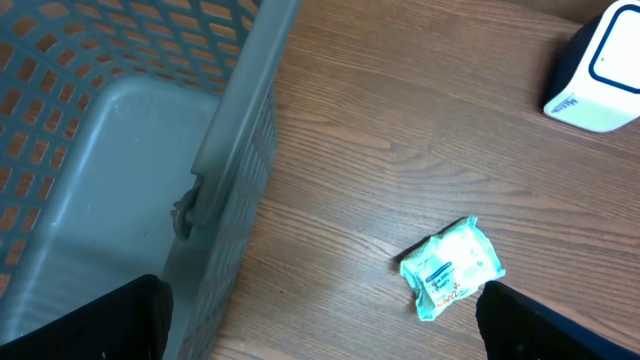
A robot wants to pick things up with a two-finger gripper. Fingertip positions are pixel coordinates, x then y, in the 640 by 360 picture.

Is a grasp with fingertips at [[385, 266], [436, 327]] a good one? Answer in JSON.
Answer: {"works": false, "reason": "off_balance"}

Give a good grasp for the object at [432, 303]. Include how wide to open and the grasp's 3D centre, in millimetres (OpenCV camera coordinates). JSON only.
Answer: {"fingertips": [[425, 231], [465, 299]], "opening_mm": 90, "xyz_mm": [147, 99, 383]}

